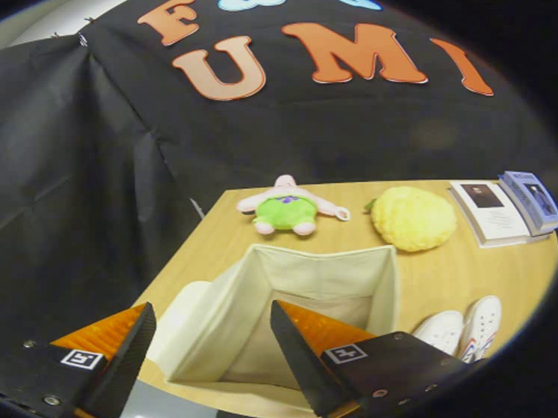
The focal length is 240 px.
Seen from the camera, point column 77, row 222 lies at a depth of 457mm.
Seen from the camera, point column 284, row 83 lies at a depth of 528mm.
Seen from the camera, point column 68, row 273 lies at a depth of 422mm.
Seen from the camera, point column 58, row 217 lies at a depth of 401mm.
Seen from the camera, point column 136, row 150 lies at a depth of 634mm.
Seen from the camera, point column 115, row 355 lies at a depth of 63mm.
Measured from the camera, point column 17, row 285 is 273mm away.
